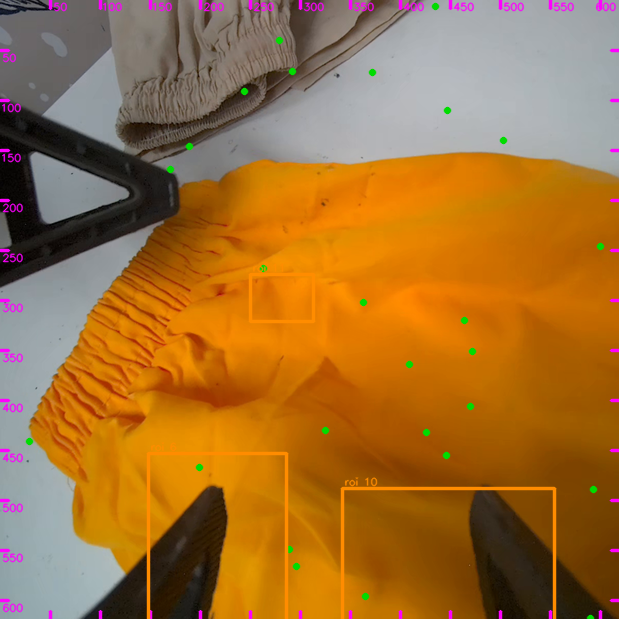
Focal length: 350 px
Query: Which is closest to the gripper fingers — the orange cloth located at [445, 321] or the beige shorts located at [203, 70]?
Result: Between the orange cloth located at [445, 321] and the beige shorts located at [203, 70], my fingertips are closest to the orange cloth.
